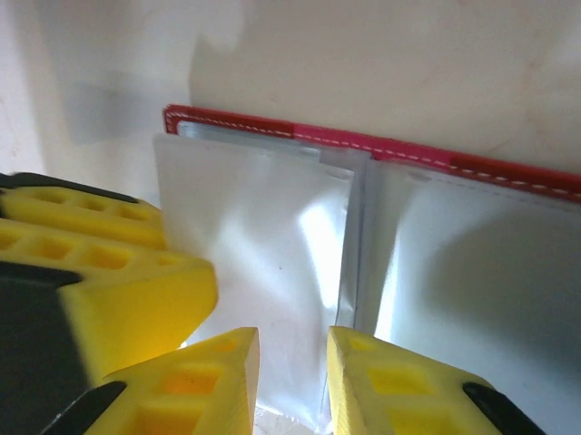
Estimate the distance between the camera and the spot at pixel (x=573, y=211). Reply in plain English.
Seen from the camera, the spot at pixel (x=573, y=211) lies at a depth of 6.1 cm.
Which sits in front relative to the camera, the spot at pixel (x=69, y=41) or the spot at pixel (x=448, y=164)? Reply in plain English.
Comparing how far the spot at pixel (x=69, y=41) and the spot at pixel (x=448, y=164) are from the camera, the nearer is the spot at pixel (x=448, y=164).
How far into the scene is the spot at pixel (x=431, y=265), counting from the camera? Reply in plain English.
The spot at pixel (x=431, y=265) lies at roughly 8.0 cm from the camera.
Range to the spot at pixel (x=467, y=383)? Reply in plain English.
Looking through the camera, the spot at pixel (x=467, y=383) is about 6.3 cm away.
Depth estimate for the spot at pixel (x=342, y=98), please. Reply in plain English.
The picture puts the spot at pixel (x=342, y=98) at a depth of 8.5 cm.
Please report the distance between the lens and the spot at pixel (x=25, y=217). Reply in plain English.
The camera depth at the spot at pixel (x=25, y=217) is 10.0 cm.
